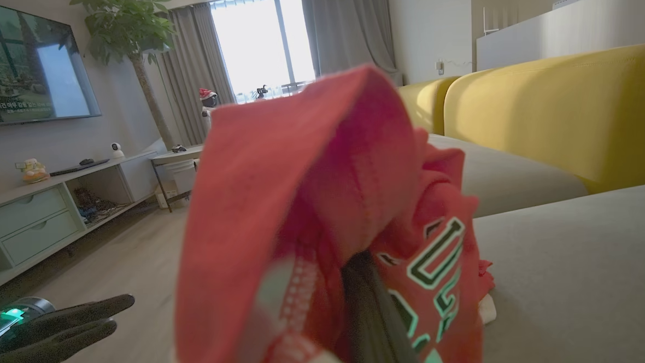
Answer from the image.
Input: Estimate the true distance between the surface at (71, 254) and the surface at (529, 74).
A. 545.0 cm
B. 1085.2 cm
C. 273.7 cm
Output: C.
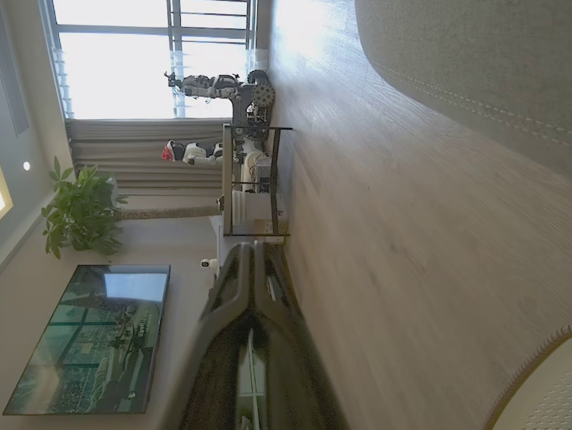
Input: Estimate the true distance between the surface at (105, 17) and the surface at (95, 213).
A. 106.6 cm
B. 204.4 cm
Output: B.
